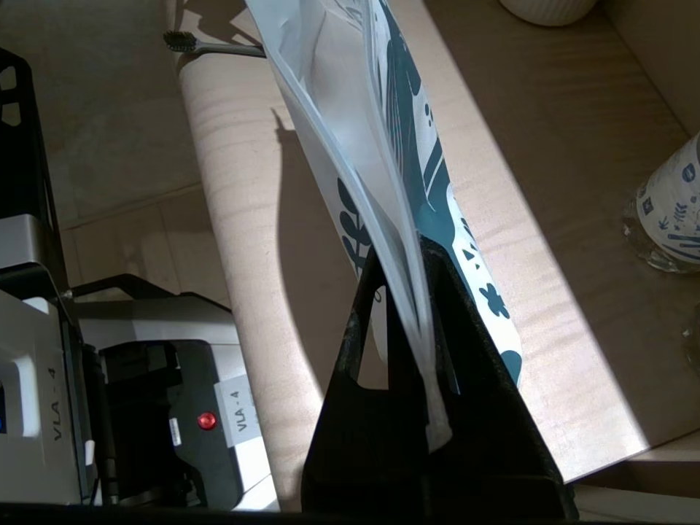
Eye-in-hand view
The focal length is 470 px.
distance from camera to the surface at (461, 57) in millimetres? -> 372 millimetres
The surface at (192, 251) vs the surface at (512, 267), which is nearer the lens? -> the surface at (512, 267)
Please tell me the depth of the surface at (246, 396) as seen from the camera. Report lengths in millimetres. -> 754 millimetres
